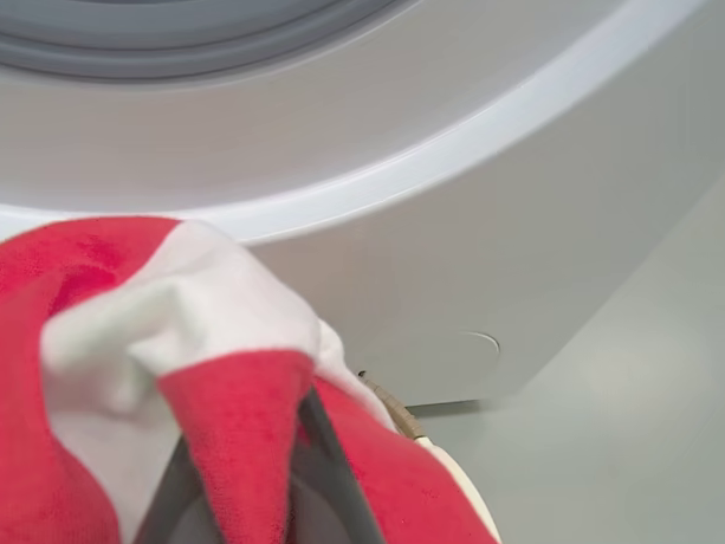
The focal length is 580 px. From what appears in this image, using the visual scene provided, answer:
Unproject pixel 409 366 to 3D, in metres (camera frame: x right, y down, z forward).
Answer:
(0.029, 0.062, 0.380)

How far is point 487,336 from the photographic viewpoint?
37.1 centimetres

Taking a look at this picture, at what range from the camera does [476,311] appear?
13.53 inches

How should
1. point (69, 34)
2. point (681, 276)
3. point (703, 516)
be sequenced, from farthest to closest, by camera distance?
point (681, 276) > point (703, 516) > point (69, 34)

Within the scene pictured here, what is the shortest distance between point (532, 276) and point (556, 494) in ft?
0.699

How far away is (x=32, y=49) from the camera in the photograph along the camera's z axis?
0.175 meters

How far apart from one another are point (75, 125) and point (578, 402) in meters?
0.455

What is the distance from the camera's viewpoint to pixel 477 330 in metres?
0.363

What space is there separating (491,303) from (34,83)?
25.6 centimetres

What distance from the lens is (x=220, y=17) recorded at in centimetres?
18.5

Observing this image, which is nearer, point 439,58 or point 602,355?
point 439,58

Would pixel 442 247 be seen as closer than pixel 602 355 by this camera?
Yes

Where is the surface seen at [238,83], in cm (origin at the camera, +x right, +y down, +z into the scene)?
(-4.5, -6.8, 20.5)

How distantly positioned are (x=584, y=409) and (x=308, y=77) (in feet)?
1.334

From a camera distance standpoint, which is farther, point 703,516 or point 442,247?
point 703,516

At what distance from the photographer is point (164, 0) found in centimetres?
18.6

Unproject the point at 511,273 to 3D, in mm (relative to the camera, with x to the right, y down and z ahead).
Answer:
(77, 2, 319)

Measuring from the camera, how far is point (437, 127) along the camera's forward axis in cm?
24.5

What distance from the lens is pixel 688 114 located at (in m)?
0.256

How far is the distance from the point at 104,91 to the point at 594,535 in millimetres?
435

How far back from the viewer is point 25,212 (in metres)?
0.219

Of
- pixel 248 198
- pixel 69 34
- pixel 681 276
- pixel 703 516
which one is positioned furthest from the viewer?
pixel 681 276

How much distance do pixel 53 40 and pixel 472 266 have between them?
21.6 cm
